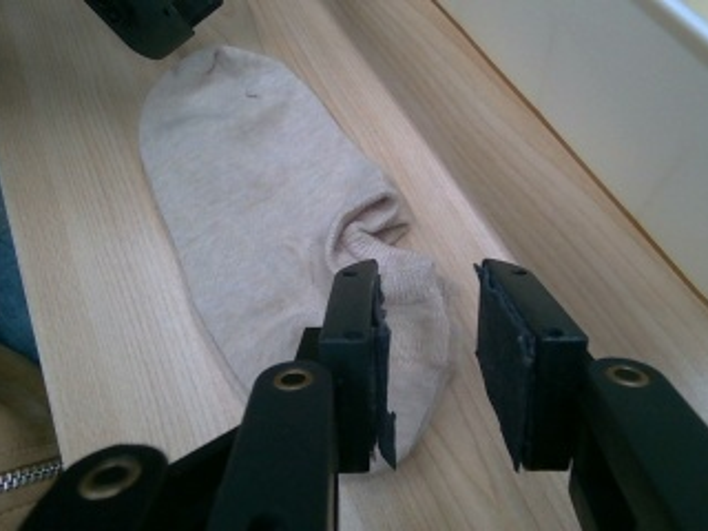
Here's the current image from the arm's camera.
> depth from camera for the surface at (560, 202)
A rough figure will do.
0.18 meters
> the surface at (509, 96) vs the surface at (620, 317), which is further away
the surface at (509, 96)
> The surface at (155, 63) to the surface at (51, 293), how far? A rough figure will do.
0.12 meters
